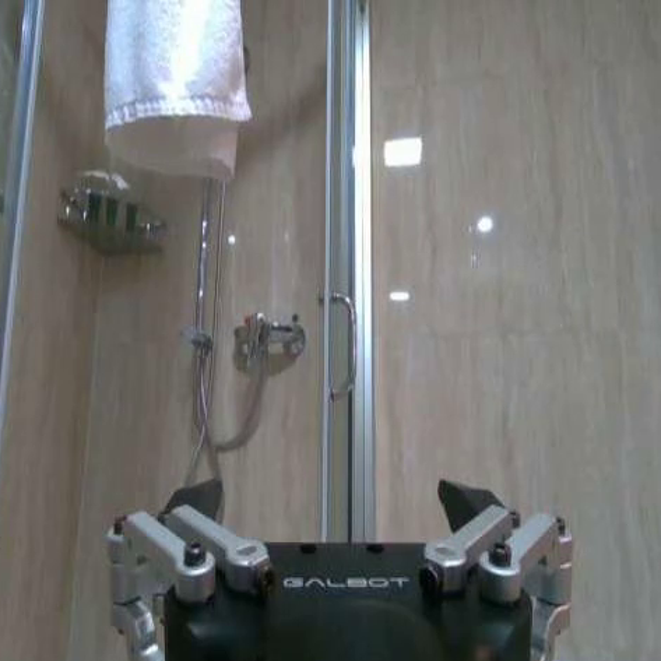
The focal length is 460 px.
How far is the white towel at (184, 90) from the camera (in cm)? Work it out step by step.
Physical size: about 16.2 cm
Endpoints: (105, 90), (245, 90)
Size in the image = 245 - 105 = 140 px
Depth = focal length * physical size / size in the image = 460 * 16.2 / 140 = 53.2 cm
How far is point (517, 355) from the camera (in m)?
1.18
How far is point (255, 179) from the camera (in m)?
1.44
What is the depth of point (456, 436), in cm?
118.8
